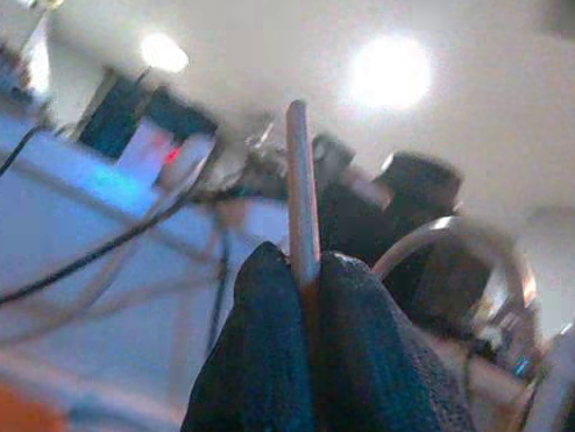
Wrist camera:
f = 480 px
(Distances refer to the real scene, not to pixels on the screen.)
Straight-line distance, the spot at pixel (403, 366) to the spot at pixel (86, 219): 42 cm.
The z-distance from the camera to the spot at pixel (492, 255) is 40 cm.
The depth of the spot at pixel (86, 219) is 43 cm.
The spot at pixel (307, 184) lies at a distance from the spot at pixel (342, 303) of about 4 cm.
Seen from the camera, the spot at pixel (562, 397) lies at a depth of 58 cm.
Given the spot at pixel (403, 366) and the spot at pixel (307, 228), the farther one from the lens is the spot at pixel (307, 228).
